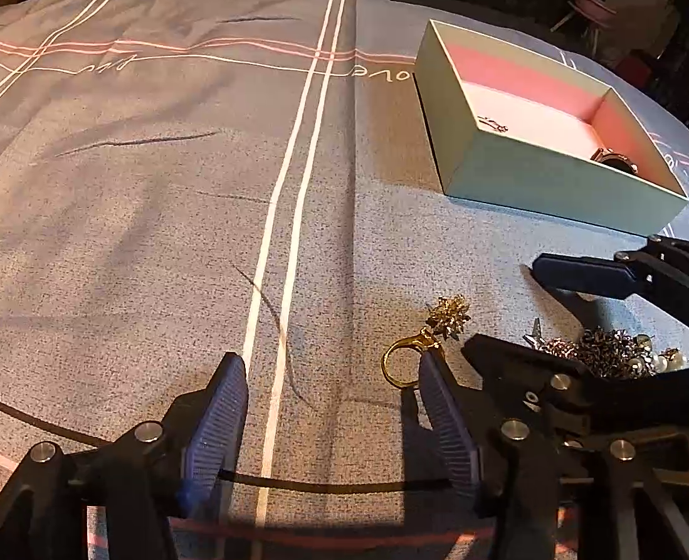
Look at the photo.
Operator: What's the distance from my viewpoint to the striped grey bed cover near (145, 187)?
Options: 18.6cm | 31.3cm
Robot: 18.6cm
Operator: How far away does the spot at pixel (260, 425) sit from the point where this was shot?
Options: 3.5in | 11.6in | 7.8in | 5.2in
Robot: 5.2in
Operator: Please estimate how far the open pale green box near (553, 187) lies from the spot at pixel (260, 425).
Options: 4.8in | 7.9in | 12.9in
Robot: 7.9in
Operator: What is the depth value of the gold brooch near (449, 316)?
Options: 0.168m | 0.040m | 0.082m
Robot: 0.168m
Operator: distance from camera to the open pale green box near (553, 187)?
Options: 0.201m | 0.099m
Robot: 0.201m
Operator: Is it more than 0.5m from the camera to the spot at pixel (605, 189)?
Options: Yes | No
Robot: No
